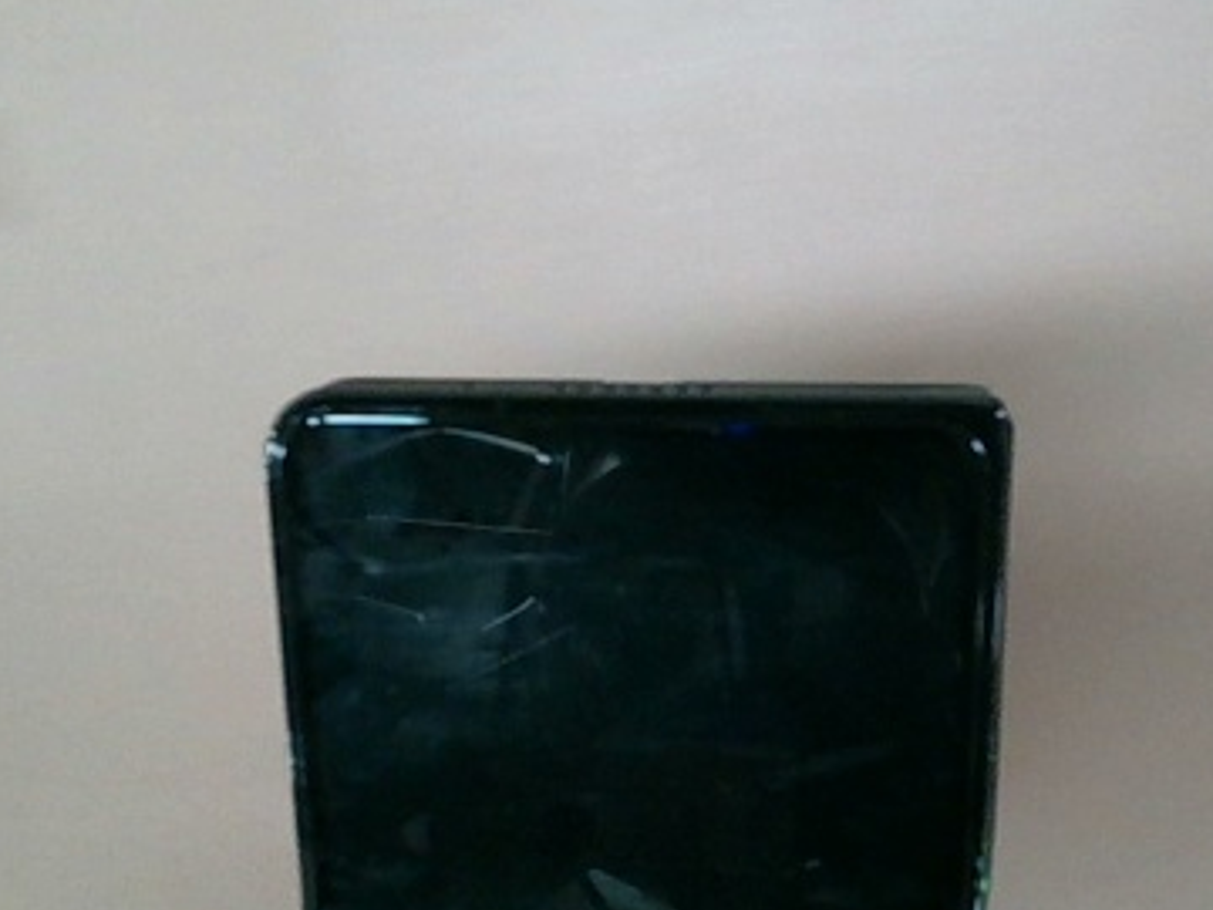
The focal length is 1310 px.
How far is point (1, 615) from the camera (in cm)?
37.7
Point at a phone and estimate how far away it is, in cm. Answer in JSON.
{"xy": [641, 655], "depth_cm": 12.9}
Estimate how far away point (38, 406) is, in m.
0.360
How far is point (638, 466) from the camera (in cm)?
12.5
